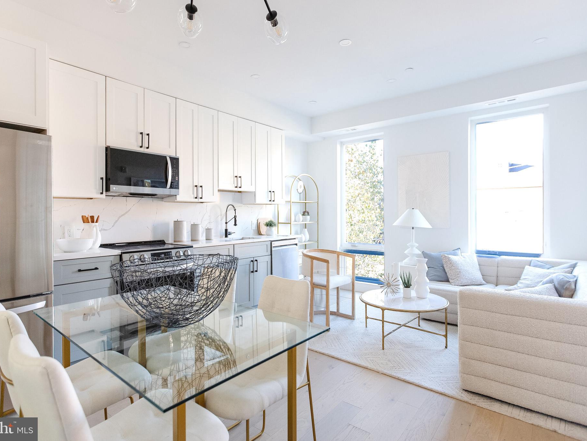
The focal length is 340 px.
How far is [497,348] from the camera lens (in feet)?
7.08

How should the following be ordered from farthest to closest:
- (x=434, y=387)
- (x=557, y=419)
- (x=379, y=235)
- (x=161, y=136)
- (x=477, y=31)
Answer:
(x=379, y=235) > (x=161, y=136) > (x=477, y=31) > (x=434, y=387) > (x=557, y=419)

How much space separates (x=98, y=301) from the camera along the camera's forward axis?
2.12 metres

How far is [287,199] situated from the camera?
214 inches

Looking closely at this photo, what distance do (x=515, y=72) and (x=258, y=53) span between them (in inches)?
111

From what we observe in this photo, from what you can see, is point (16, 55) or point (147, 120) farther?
point (147, 120)

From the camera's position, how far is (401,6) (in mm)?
2565

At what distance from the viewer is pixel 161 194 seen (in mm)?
3392

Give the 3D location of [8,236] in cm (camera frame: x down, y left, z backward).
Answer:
(10, 177, -214)

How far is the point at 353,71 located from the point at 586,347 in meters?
3.13

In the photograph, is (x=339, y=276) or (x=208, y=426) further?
(x=339, y=276)

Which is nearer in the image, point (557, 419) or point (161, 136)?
point (557, 419)

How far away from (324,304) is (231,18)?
3.52 meters

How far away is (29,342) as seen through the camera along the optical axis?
3.45ft

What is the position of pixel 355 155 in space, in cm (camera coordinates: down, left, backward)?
(-106, -101, -556)

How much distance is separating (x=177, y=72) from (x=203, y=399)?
3235mm

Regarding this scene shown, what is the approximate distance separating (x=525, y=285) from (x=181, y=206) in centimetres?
365

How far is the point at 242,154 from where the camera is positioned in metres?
4.32

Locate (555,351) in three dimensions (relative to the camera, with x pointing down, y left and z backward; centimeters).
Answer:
(75, -151, -195)

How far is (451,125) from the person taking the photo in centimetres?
450

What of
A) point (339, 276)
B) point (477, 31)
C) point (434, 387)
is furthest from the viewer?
point (339, 276)

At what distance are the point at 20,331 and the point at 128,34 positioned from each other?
2.66m

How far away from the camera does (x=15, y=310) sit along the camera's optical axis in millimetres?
2166
